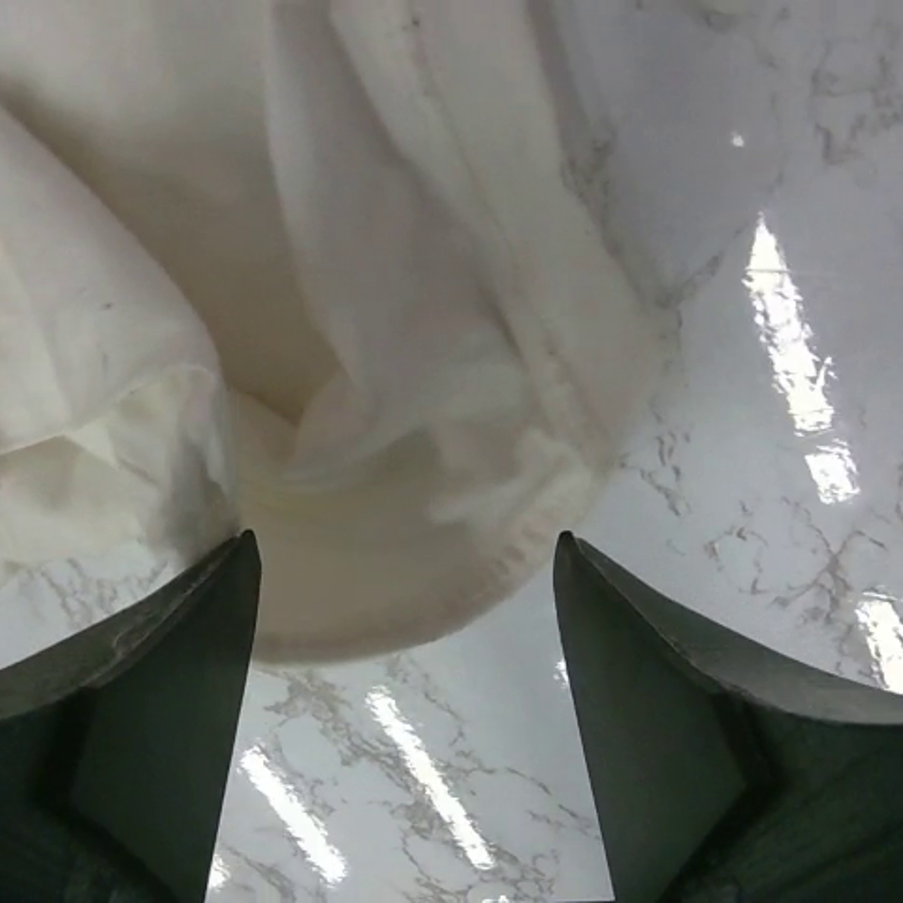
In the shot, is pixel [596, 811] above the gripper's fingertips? No.
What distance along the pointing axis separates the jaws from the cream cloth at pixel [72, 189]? About 0.072 m.
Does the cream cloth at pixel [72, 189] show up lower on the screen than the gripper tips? No.
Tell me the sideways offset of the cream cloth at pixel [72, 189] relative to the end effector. Left 0.075 m.
